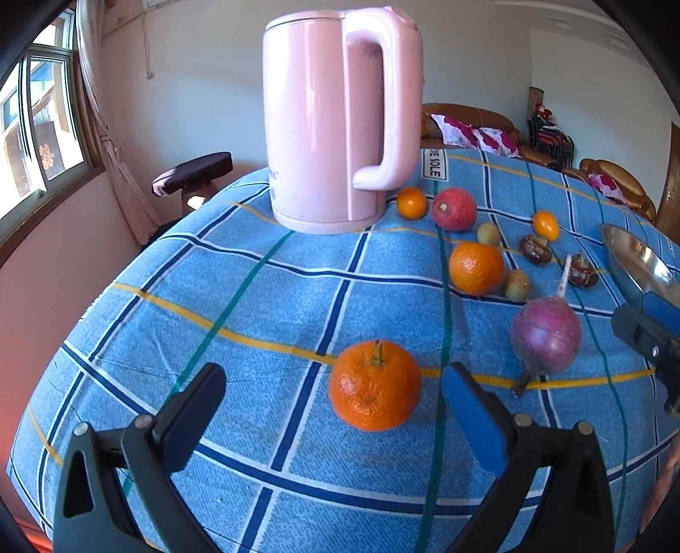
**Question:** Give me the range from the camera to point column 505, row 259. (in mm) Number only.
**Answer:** 217

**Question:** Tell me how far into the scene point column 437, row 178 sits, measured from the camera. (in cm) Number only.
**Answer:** 29.7

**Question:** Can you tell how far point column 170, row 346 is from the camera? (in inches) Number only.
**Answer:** 5.9

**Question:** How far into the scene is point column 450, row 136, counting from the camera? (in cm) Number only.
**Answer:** 184.7

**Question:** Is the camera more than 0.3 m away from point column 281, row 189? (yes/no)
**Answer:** no

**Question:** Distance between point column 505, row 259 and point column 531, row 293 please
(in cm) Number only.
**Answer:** 4.9

